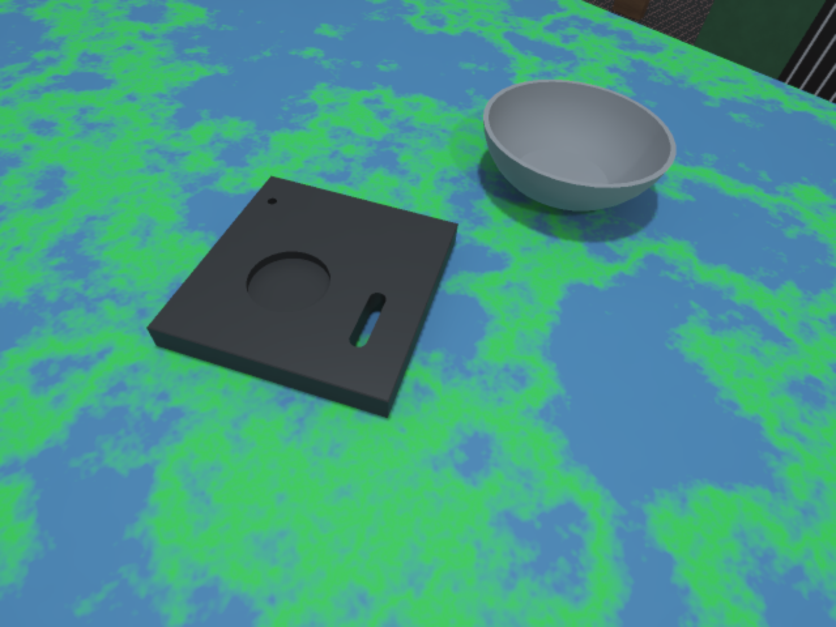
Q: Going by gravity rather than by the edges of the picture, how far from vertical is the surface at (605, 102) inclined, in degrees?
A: Approximately 16°
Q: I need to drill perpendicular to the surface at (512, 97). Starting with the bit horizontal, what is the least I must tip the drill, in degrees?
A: Approximately 16°
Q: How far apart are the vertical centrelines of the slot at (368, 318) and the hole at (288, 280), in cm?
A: Approximately 4 cm
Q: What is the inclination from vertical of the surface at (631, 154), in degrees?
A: Approximately 37°
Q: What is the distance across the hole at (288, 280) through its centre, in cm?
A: Approximately 4 cm
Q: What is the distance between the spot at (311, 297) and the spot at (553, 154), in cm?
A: Approximately 19 cm
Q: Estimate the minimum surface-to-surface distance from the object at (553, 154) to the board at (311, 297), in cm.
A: Approximately 4 cm
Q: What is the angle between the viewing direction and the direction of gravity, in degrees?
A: Approximately 39°
